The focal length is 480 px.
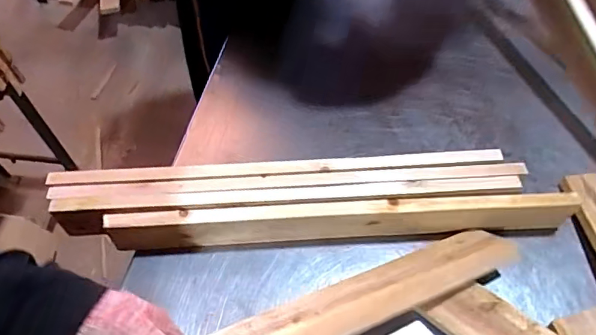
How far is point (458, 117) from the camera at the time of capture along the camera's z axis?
62.5 cm

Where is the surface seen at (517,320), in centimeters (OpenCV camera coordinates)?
(20.6, 14.4, 45.1)

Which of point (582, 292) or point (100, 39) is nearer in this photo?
point (582, 292)

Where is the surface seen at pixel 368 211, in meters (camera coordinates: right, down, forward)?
(0.072, 0.045, 0.490)

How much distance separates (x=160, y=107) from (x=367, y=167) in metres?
1.22

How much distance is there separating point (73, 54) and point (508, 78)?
1.66m

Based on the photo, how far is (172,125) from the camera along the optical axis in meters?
1.56

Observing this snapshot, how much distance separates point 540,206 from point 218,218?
327mm

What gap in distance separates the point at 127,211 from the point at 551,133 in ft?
1.71

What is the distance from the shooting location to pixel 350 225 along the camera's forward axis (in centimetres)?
51.3

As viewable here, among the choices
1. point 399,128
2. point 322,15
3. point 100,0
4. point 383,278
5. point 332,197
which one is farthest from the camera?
point 100,0

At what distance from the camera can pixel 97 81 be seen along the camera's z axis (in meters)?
1.73

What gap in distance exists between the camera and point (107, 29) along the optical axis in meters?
1.76

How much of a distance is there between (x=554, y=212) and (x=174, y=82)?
53.09 inches

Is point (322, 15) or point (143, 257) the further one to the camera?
point (322, 15)

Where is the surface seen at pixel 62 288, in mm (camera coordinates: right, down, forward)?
(-179, 92, 366)

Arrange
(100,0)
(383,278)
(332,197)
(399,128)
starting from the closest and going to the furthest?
1. (383,278)
2. (332,197)
3. (399,128)
4. (100,0)

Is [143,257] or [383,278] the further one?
[143,257]

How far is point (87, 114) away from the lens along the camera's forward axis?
1656 mm

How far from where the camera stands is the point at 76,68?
1.80 m

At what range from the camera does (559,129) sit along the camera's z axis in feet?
2.03

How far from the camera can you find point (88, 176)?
51.2 cm

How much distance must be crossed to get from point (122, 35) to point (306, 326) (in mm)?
1630
